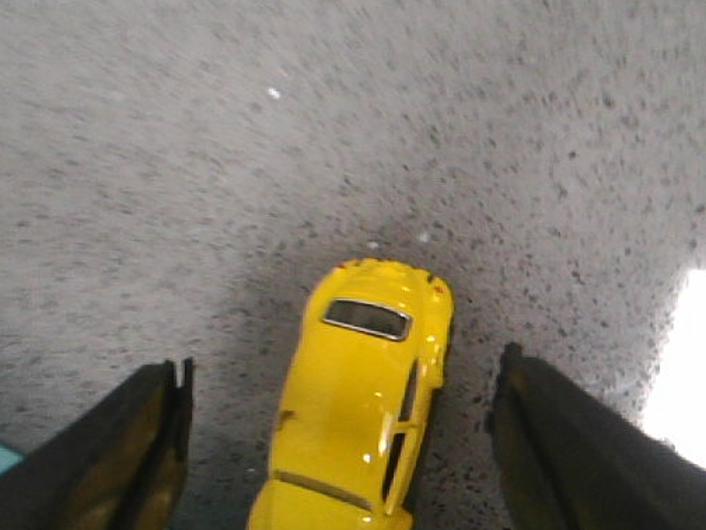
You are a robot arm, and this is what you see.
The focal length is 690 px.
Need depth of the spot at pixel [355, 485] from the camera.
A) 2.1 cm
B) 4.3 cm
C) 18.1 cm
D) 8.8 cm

C

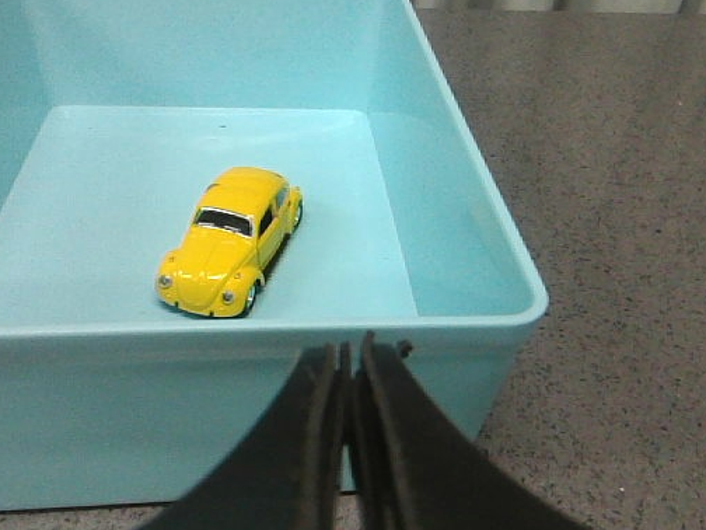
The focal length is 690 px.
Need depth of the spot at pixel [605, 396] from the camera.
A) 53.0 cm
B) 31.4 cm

B

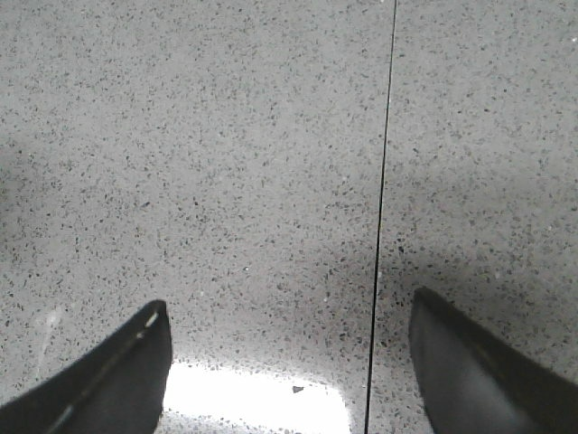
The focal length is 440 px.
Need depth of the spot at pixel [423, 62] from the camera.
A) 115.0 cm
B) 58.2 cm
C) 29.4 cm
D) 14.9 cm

C

